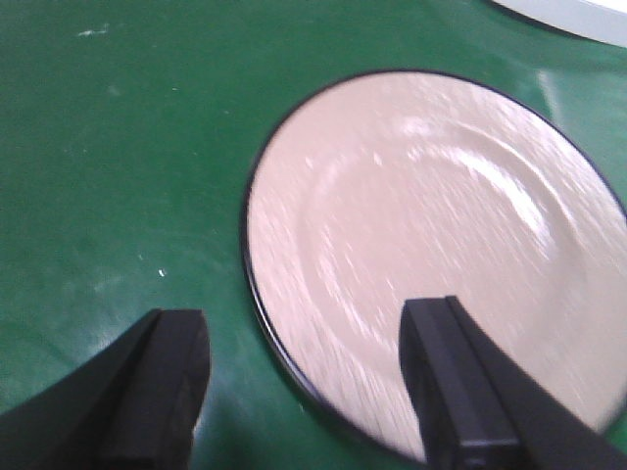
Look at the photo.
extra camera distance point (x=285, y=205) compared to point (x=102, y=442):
199 mm.
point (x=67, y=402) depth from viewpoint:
76 mm.
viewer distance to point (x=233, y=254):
292 mm.
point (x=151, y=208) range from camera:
299 mm.
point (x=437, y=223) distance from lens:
293 mm.
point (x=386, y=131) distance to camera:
307 mm.
